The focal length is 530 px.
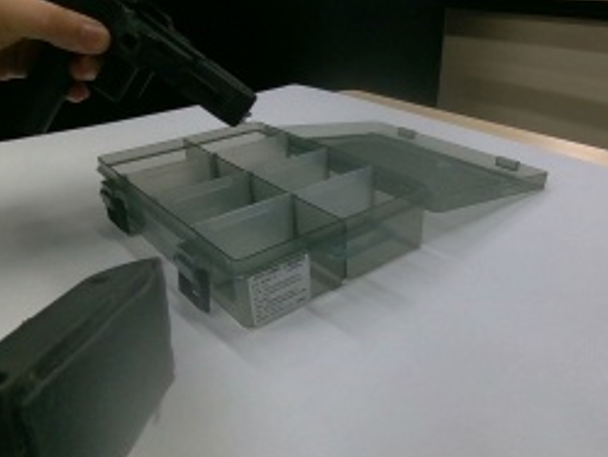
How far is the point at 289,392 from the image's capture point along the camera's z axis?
0.742ft

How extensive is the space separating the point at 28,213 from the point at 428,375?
33.0 centimetres

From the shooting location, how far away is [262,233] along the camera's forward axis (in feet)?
0.994

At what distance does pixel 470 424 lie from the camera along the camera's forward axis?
19.9 centimetres

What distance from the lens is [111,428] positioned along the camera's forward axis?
71 millimetres

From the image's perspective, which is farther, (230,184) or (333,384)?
(230,184)

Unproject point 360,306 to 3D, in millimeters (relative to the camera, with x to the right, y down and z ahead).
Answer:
(30, 41, 276)

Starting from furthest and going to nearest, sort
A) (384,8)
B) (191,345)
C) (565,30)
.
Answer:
(565,30) > (384,8) > (191,345)

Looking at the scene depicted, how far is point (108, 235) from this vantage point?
1.225 ft

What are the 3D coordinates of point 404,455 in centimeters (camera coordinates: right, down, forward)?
(3.7, 8.4, 19.0)

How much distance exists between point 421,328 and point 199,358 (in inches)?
4.18

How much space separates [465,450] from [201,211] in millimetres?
213

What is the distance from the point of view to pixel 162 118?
2.105 feet

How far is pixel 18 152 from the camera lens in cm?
56.2

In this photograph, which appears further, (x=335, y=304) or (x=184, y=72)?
(x=184, y=72)

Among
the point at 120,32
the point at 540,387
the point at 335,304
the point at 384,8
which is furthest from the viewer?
the point at 384,8

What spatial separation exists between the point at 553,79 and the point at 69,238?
1.488m

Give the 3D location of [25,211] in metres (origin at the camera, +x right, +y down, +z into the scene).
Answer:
(-0.206, -0.012, 0.427)

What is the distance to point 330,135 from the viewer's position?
525mm

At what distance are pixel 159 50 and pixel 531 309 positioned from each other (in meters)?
0.253

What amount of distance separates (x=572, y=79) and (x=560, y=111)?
0.325 feet

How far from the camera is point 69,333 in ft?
0.213

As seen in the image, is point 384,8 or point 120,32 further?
point 384,8
